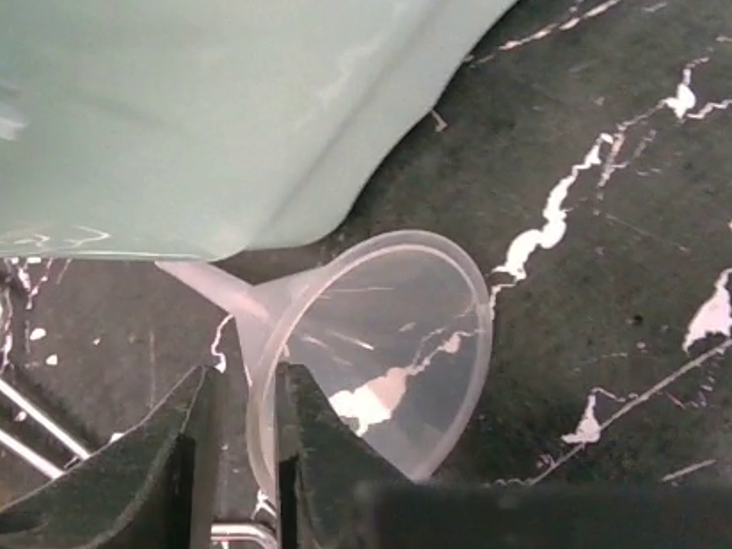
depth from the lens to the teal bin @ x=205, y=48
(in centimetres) 11 centimetres.
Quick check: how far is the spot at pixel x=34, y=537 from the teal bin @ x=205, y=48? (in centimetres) 7 centimetres.
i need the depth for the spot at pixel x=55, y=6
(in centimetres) 8 centimetres.
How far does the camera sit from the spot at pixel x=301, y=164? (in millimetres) 156 millimetres.
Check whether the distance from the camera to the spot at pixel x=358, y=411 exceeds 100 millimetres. Yep.
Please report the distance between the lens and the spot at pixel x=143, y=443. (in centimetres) 10 centimetres.
